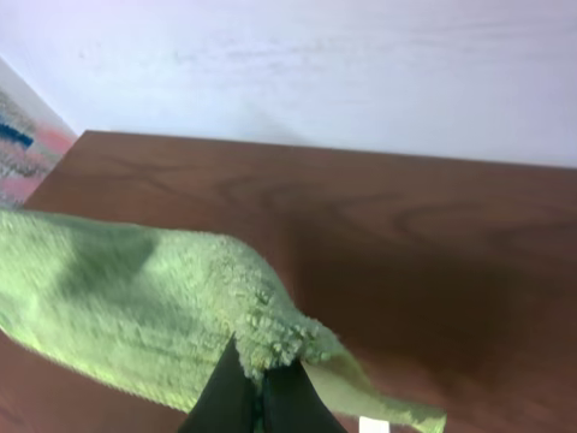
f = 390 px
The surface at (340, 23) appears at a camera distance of 18.2 inches.
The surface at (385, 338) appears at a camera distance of 16.5 inches.
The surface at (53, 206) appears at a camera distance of 31.4 inches.
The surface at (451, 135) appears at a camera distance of 20.0 inches.
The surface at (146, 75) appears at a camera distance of 28.0 inches.
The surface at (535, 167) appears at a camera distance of 18.9 inches.
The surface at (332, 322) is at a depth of 17.6 inches.
